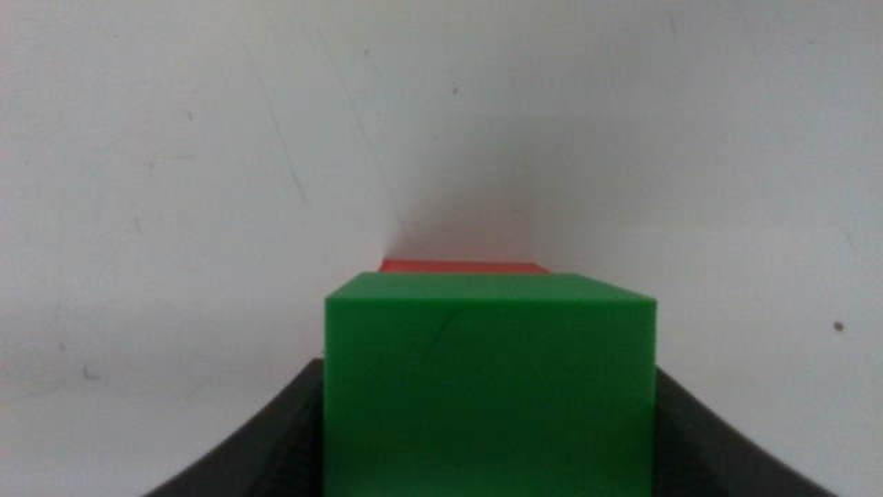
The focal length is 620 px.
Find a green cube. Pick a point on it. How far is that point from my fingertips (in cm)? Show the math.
Where the fingertips would meet: at (476, 413), depth ≈ 11.9 cm
Green cube: at (491, 366), depth ≈ 10.4 cm
Ahead = object depth − fingertip depth = 10.4 − 11.9 = -1.5 cm
Right of the fingertips ≈ 0.2 cm
Down from the fingertips ≈ -1.2 cm
Straight-line distance = √(ahead² + right² + down²) = √((-1.5)² + 0.2² + (-1.2)²) = 1.9 cm
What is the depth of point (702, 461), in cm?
8.2
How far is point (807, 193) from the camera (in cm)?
20.3
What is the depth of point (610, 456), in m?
0.10
